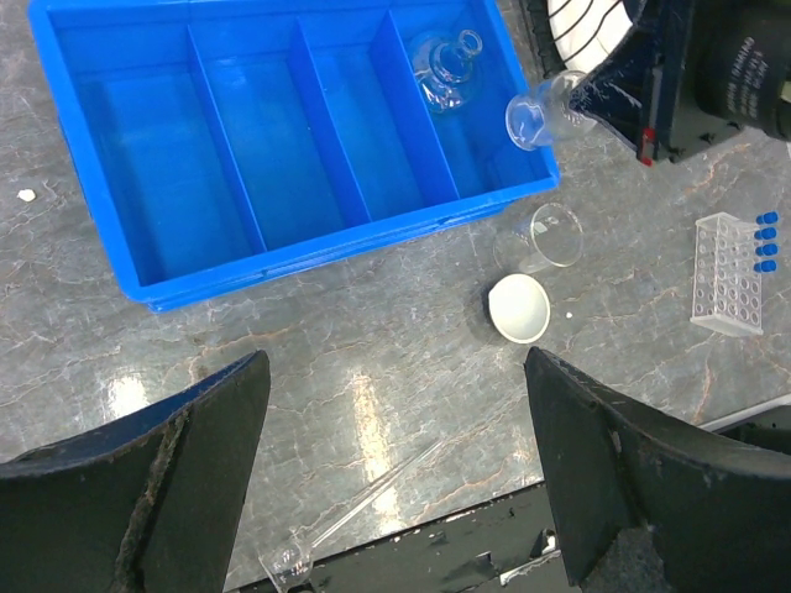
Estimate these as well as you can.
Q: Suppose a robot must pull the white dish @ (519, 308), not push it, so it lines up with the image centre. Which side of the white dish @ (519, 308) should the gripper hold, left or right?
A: left
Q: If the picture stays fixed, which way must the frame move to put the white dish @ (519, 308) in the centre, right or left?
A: right
